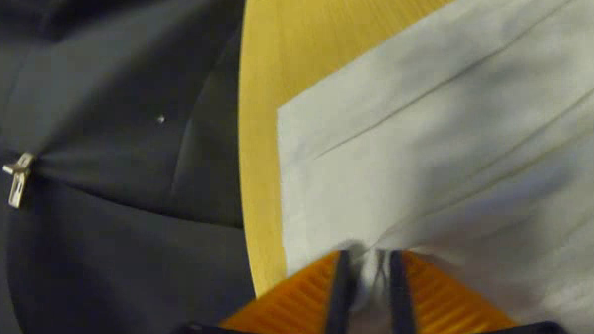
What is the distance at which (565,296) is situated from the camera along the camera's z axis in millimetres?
71

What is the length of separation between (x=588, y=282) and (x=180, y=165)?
0.450 metres

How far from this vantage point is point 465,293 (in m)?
0.084

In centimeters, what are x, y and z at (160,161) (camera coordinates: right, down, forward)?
(-19.1, -0.3, 41.9)

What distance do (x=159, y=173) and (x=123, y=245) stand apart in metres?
0.155

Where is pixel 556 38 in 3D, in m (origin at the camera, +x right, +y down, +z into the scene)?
(0.099, -0.054, 0.083)

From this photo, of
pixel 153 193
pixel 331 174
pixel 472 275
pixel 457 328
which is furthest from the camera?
pixel 153 193

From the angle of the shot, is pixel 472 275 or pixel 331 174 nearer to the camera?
pixel 472 275

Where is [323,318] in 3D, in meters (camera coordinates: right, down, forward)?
(0.005, 0.053, 0.087)

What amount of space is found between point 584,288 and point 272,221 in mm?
190

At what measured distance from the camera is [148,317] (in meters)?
0.458

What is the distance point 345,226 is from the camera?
0.155m

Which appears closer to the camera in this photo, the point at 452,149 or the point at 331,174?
the point at 452,149

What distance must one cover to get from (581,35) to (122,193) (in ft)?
1.639

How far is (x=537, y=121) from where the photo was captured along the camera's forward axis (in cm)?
9.0

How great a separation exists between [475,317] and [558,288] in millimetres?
35

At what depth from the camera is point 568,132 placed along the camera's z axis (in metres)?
0.078

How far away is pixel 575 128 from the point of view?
76mm

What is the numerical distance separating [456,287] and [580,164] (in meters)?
0.063

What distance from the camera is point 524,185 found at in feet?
0.290

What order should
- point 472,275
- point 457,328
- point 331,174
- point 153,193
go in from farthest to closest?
point 153,193, point 331,174, point 472,275, point 457,328

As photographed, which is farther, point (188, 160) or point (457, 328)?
point (188, 160)

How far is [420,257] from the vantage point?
116mm
